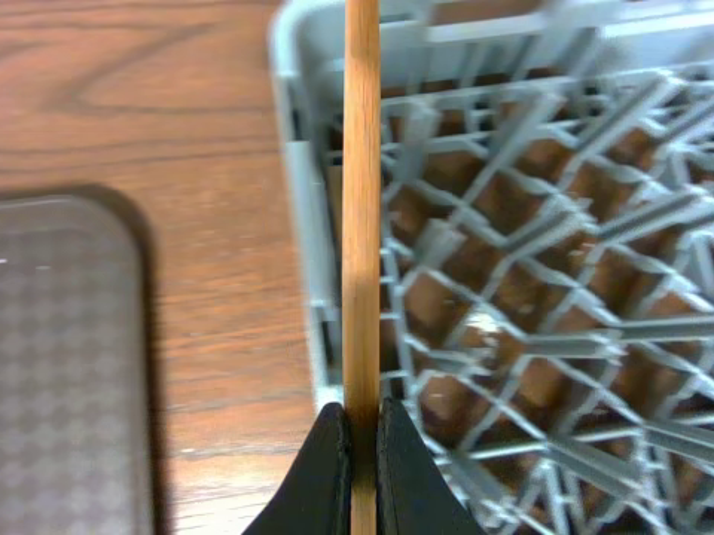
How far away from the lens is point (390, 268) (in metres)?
0.266

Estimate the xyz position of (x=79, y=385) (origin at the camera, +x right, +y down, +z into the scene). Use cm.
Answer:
(-15.7, 6.7, 26.9)

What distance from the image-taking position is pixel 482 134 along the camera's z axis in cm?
28.0

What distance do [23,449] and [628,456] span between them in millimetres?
327

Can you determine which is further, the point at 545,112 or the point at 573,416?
the point at 573,416

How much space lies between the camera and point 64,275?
27.9 centimetres

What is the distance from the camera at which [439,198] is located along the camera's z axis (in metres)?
0.271

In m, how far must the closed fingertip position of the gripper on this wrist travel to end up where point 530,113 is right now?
0.180

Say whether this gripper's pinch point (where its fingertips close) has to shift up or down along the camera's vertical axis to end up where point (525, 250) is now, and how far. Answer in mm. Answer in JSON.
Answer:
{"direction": "up", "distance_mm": 43}

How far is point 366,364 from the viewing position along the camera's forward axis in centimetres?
9.3

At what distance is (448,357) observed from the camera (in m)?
0.266

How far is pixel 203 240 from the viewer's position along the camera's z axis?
0.940 feet

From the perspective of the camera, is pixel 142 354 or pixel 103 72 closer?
pixel 142 354

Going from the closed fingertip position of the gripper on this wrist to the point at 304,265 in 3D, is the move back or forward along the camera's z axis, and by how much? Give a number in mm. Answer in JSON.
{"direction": "forward", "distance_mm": 88}

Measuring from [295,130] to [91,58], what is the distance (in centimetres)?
19.9

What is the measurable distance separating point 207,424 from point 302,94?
0.183 meters

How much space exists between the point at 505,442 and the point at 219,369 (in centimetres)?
16.3

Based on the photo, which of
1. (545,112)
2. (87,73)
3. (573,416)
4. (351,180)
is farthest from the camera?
(87,73)

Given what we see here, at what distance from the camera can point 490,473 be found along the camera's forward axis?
25.6 cm

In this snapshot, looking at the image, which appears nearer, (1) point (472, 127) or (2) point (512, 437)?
(2) point (512, 437)

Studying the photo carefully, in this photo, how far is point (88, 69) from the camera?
30.5cm

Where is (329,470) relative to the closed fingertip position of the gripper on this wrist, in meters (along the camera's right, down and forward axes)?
(-0.003, -0.005, -0.026)

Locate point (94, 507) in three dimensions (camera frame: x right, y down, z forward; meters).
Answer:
(-0.142, 0.130, 0.258)

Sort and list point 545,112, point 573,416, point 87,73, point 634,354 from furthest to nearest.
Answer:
point 87,73, point 634,354, point 573,416, point 545,112

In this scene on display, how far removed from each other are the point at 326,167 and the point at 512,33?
11.8cm

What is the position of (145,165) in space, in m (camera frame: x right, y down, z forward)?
(-0.130, -0.063, 0.294)

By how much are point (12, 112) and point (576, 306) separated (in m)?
0.361
